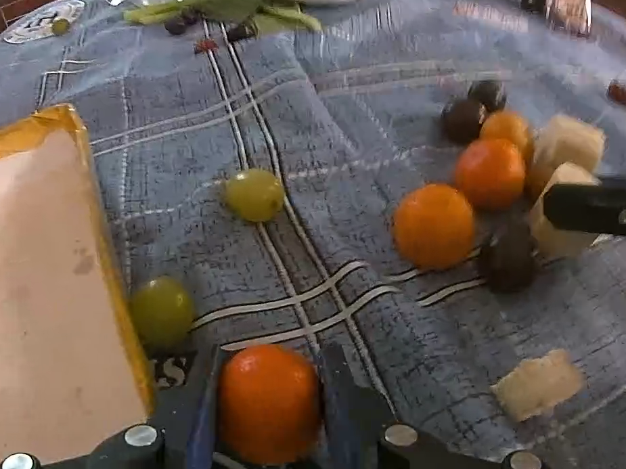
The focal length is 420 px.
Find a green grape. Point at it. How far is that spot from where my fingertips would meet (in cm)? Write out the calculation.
Where the fingertips would meet: at (270, 356), depth: about 13.1 cm
Green grape: at (252, 193), depth: about 18.3 cm
Forward = object depth - fingertip depth = 18.3 - 13.1 = 5.2 cm
Right of the fingertips: about -0.8 cm
Down from the fingertips: about -5.9 cm
Total distance = sqrt(forward^2 + right^2 + down^2) = sqrt(5.2^2 + (-0.8)^2 + (-5.9)^2) = 7.9 cm
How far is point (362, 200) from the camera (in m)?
0.19
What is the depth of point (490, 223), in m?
0.18
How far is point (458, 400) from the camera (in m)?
0.12
